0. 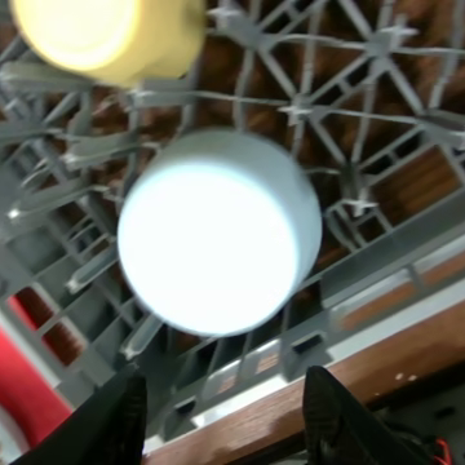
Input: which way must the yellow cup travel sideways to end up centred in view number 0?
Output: Right
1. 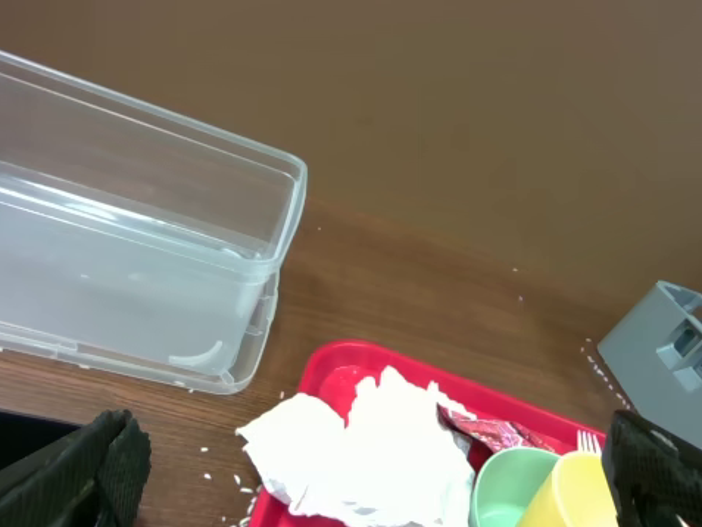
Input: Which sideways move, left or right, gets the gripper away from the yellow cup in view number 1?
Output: Left
